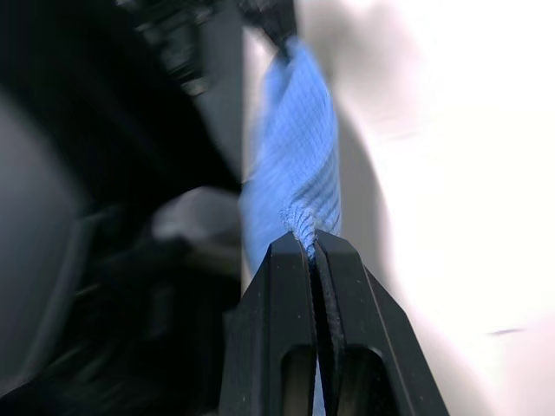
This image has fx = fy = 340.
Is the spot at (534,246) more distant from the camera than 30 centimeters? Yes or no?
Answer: no
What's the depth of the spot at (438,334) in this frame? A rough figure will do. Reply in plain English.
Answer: The depth of the spot at (438,334) is 14 centimeters.
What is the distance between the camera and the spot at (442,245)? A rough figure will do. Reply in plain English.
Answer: The depth at the spot at (442,245) is 15 centimeters.
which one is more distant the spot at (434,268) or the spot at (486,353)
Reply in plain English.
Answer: Comparing the spot at (434,268) with the spot at (486,353), the object at greater depth is the spot at (434,268).
